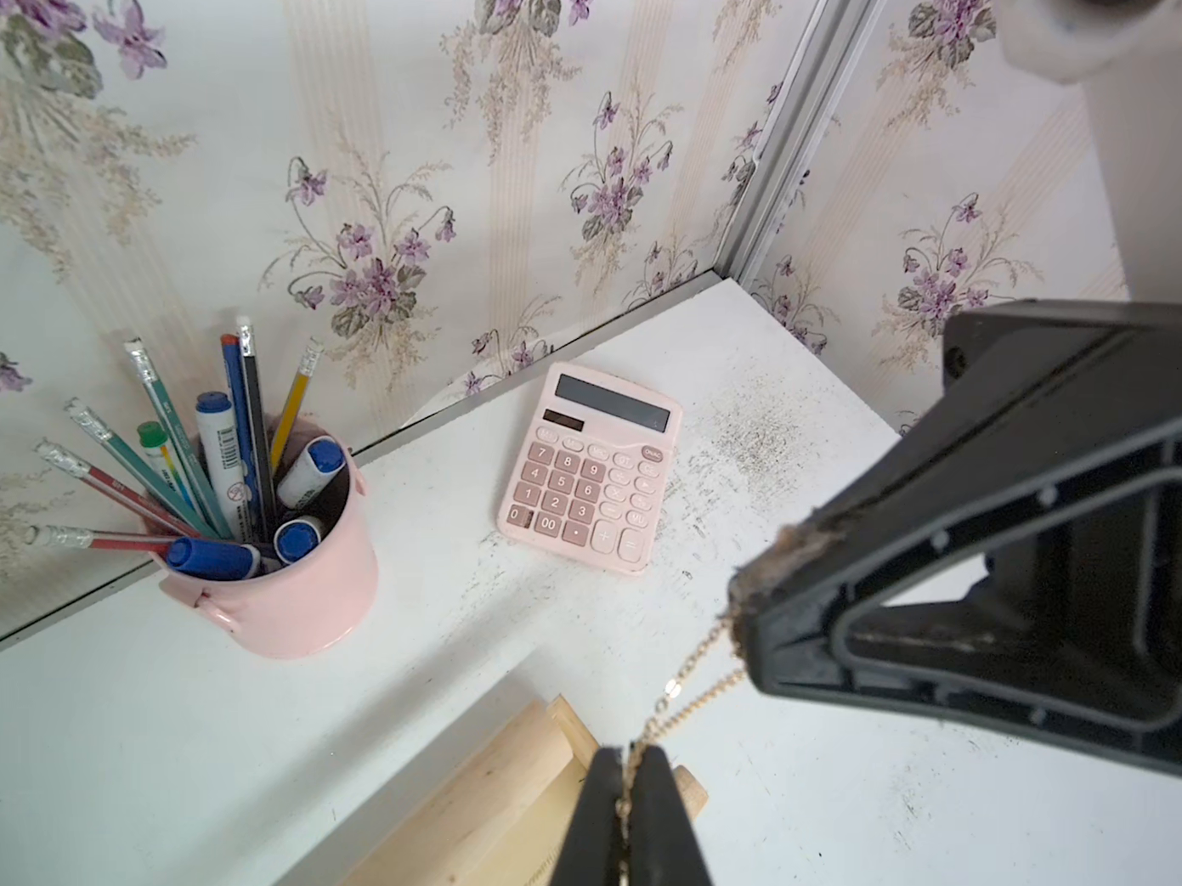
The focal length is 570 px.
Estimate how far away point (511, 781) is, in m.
0.134
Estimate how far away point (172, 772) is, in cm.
31.2
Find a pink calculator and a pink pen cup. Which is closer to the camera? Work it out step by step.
Pink calculator: at (583, 497), depth ≈ 44.3 cm
Pink pen cup: at (294, 611), depth ≈ 30.3 cm
Compare the depths: 30.3 < 44.3
Closer: pink pen cup
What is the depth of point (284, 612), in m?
0.300
